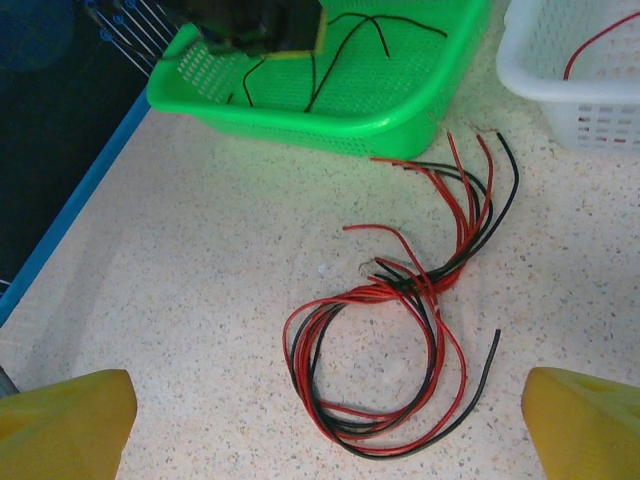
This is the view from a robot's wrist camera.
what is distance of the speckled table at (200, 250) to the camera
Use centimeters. 44.4 cm.
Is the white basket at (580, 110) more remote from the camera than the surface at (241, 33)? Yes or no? No.
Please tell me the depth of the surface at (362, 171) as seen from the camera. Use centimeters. 38.9 cm.
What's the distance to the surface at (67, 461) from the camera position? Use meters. 0.072 m.
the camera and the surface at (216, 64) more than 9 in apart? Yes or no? Yes.
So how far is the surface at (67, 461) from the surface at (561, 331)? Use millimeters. 276 mm.
